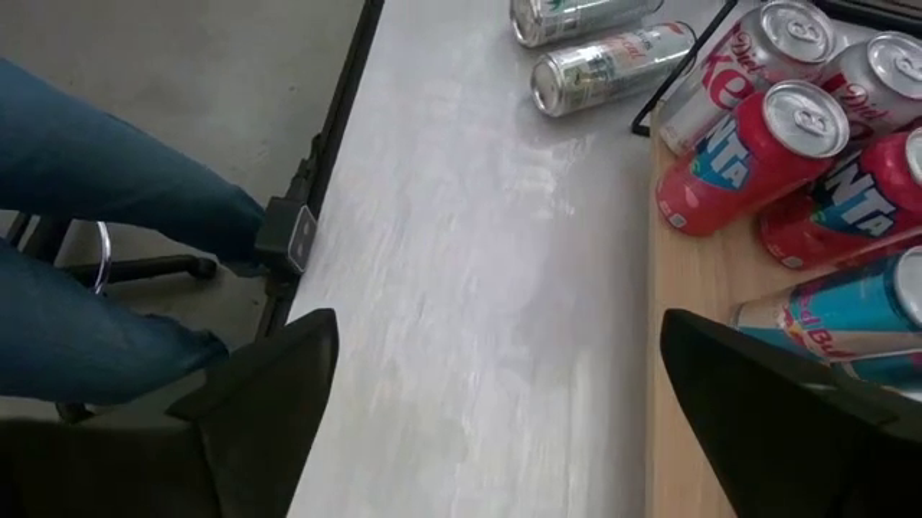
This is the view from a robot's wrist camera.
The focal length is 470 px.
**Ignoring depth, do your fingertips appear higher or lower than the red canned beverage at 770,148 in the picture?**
lower

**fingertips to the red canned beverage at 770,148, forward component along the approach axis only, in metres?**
0.183

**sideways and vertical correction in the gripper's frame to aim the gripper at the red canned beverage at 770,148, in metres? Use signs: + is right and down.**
[0.174, -0.022]

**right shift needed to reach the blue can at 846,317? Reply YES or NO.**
YES

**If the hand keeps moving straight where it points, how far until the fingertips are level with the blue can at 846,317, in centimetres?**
14.2

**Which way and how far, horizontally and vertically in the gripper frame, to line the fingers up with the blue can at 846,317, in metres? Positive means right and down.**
[0.214, 0.068]

